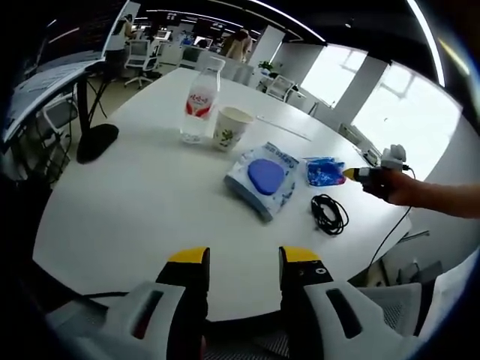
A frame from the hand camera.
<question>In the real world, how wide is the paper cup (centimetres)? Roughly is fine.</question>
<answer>Edge to edge, the paper cup spans 6cm.</answer>
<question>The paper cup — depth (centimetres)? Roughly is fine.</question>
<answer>Measured from the camera, the paper cup is 29cm away.</answer>
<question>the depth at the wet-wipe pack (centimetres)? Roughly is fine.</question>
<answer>Relative to the camera, the wet-wipe pack sits at a depth of 30cm.</answer>
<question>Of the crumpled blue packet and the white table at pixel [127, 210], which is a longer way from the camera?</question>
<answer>Ranking the crumpled blue packet and the white table by depth, the farther comes out as the crumpled blue packet.</answer>
